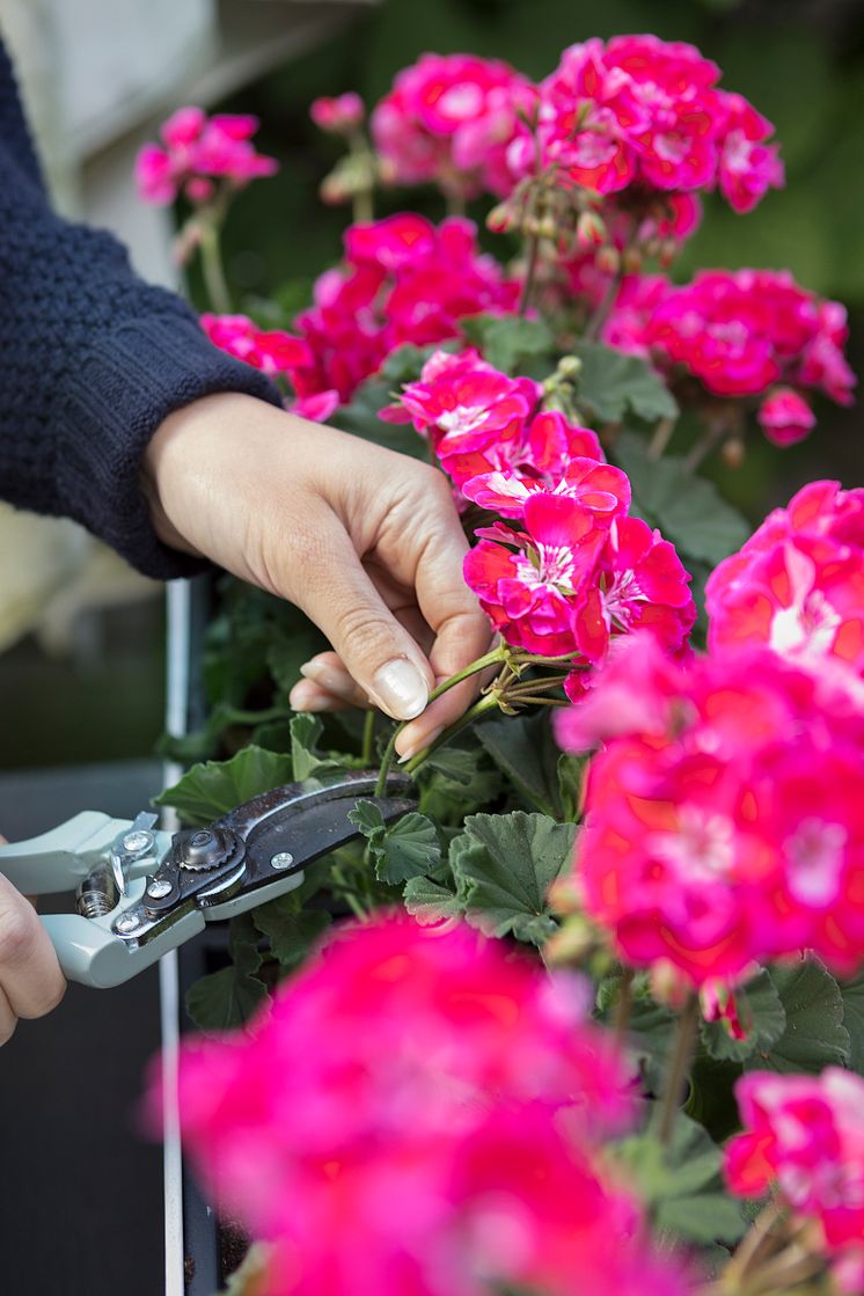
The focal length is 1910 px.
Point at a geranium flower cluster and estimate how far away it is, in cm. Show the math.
Location: (554, 515)
Endpoints: (431, 358), (670, 651)
Size in pixels = sqrt((670 - 431)^2 + (651 - 358)^2) = 378 px
Real size: about 11.2 cm
Depth = focal length * real size / size in pixels = 1910 * 11.2 / 378 = 56.6 cm
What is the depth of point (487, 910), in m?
0.562
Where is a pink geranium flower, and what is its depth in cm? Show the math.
Location: (397, 295)
Endpoints: (313, 348), (476, 247)
Size in pixels = sqrt((476 - 313)^2 + (348 - 247)^2) = 192 px
Real size: about 8.2 cm
Depth = focal length * real size / size in pixels = 1910 * 8.2 / 192 = 81.6 cm
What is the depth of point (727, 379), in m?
0.789
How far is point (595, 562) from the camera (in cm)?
55.5
